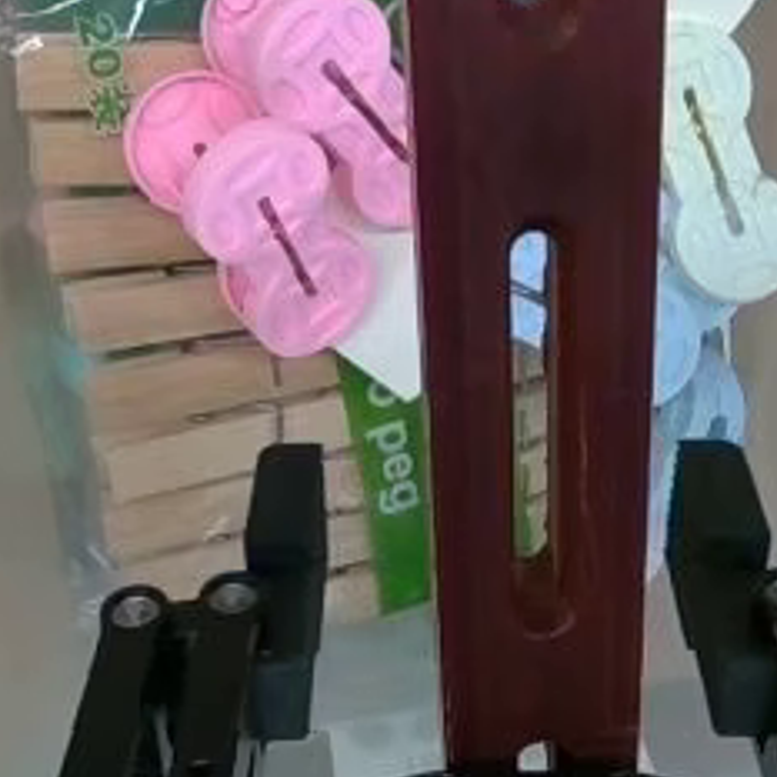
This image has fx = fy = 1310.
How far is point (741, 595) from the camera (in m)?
0.16
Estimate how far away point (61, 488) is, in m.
0.29
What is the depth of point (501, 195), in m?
0.11
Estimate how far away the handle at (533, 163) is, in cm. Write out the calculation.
True size ≈ 2.1 cm
Edge pixels: (415, 163), (658, 163)
Size in pixels = 658 - 415 = 243 px
Depth = focal length * true size / size in pixels = 1310 * 2.1 / 243 = 11.3 cm
